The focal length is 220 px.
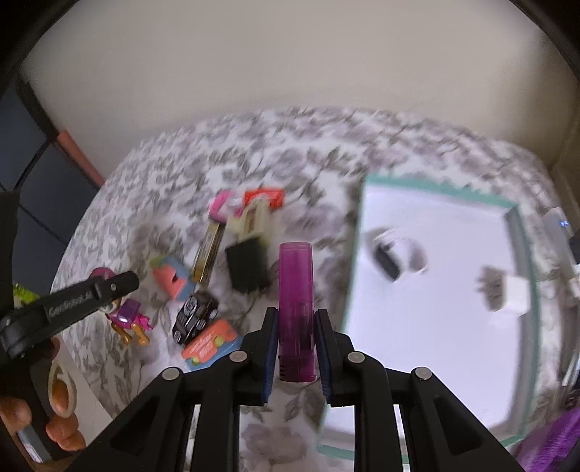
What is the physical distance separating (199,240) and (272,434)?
26.5cm

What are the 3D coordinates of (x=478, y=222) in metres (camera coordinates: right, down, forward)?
(0.239, -0.044, 0.215)

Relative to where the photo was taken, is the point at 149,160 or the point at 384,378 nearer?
the point at 384,378

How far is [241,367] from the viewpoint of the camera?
0.071 metres

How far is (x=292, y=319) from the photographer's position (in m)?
0.117

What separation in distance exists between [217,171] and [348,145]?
234 millimetres

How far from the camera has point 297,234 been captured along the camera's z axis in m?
0.269

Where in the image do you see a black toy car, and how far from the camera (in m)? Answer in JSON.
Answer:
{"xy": [193, 314], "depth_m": 0.222}

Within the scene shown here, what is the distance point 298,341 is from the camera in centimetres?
11.3

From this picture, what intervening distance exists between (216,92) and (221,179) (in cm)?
32.3

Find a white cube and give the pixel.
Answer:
[516, 296]

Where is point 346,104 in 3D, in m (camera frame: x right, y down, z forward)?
(0.112, -0.324, 0.389)

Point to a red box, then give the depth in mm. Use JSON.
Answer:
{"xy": [264, 198], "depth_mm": 276}

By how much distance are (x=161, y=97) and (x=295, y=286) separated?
768mm

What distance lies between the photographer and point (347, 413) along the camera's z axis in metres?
0.166

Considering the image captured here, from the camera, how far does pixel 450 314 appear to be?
0.182 m

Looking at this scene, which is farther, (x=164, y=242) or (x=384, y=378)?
(x=164, y=242)

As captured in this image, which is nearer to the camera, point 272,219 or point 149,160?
point 272,219

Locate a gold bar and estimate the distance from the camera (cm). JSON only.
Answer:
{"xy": [208, 254], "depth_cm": 26.3}

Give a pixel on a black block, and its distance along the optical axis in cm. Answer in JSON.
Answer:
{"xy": [248, 268], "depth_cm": 23.1}

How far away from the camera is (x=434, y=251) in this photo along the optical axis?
21.6 centimetres

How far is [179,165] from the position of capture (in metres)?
0.427

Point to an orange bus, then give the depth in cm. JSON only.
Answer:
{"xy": [212, 343], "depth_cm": 20.7}
